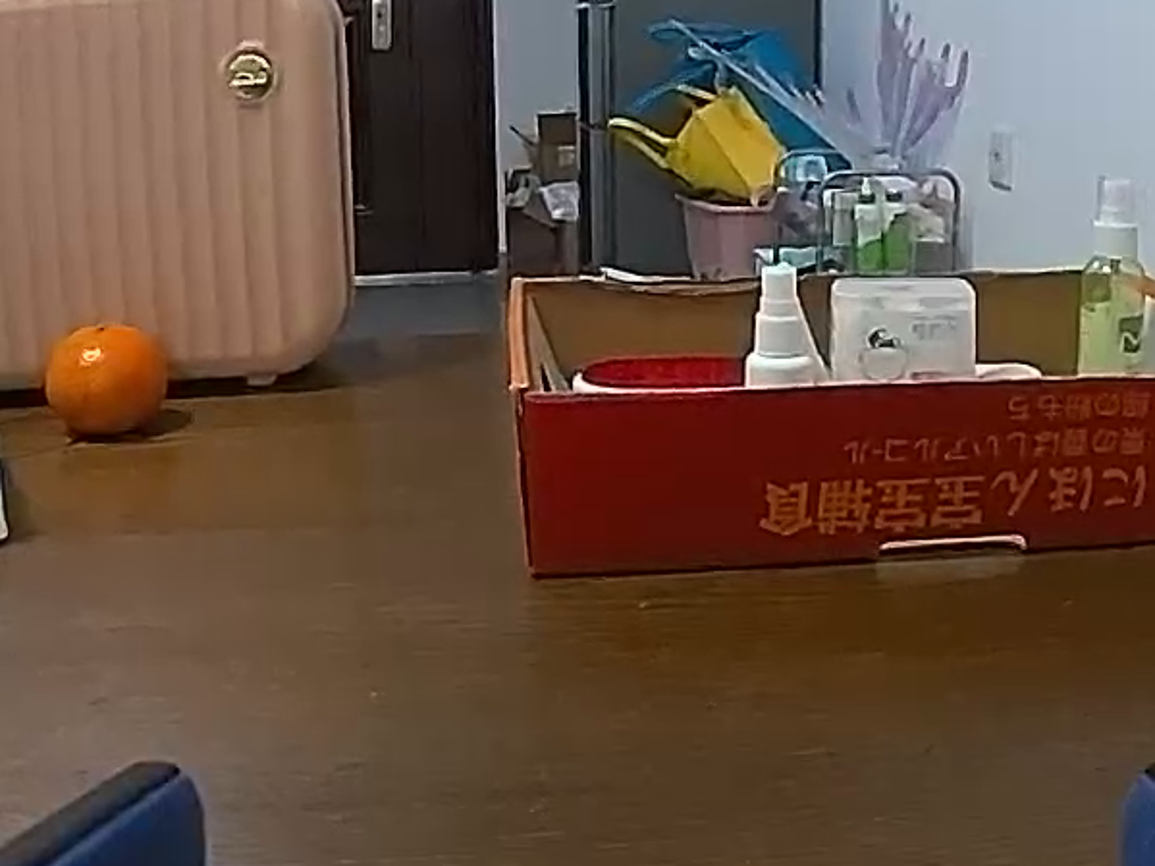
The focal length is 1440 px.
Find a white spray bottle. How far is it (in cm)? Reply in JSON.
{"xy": [779, 330], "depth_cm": 57.9}
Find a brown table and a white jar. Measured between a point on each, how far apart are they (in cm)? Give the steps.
Brown table: pixel (675, 676), depth ≈ 44.3 cm
White jar: pixel (899, 330), depth ≈ 60.8 cm
Offset across the image ≈ 15.2 cm
Depth offset = 60.8 − 44.3 = 16.5 cm
Straight-line distance = √(offset across the image² + depth offset²) = √(15.2² + 16.5²) = 22.4 cm
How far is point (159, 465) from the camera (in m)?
0.649
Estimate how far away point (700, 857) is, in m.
0.347
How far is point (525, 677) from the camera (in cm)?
44.4
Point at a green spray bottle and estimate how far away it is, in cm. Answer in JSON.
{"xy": [1113, 305], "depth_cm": 65.9}
